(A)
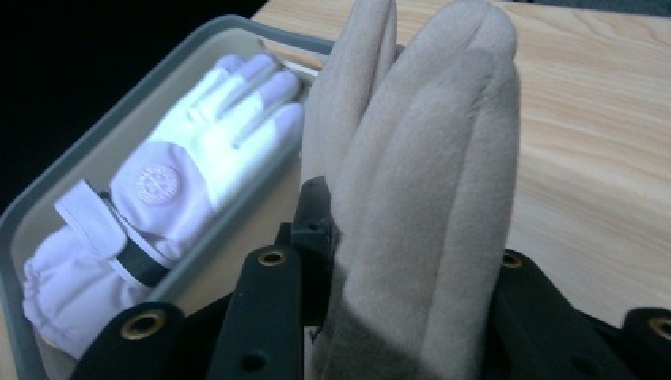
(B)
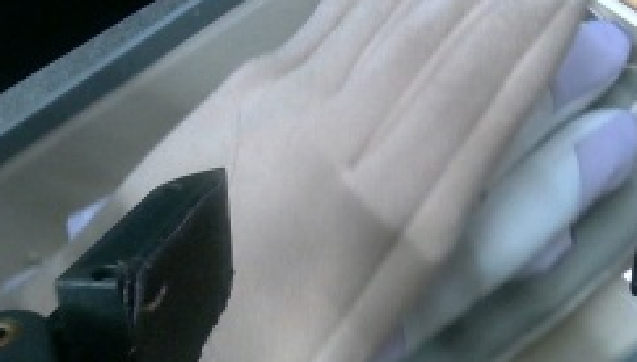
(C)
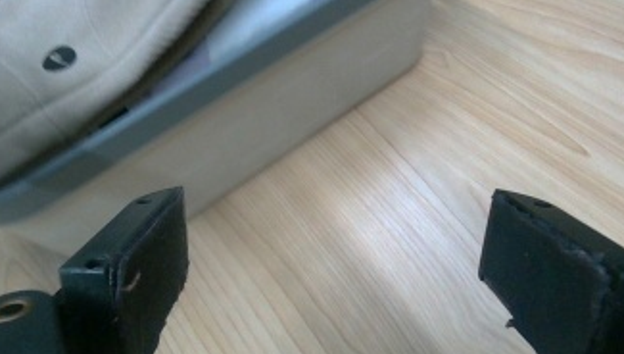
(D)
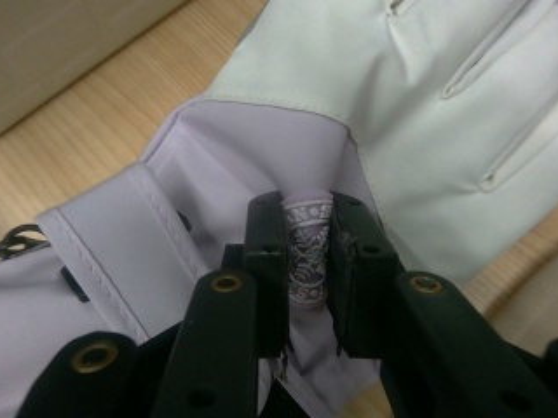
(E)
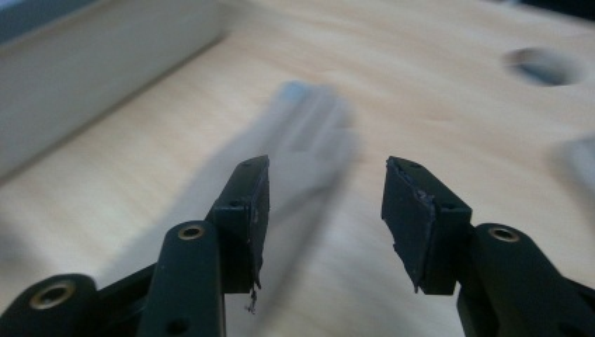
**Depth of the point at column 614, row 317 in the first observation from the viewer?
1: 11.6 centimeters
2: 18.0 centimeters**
2

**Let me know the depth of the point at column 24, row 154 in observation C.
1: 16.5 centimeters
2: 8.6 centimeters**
1

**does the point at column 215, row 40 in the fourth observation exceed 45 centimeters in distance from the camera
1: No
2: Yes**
1

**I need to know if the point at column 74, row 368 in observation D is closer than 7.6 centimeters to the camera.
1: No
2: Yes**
2

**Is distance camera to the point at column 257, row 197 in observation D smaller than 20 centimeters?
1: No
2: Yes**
2

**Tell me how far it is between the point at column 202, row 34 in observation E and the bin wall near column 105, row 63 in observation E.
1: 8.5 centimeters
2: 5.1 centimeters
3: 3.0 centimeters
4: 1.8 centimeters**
1

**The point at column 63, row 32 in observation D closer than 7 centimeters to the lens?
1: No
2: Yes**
1

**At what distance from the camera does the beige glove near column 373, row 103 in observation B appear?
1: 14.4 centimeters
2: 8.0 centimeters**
1

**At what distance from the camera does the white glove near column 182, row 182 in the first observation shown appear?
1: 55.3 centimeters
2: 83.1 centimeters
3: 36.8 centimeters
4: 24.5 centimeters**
4

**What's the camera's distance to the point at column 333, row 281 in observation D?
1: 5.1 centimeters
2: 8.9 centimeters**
2

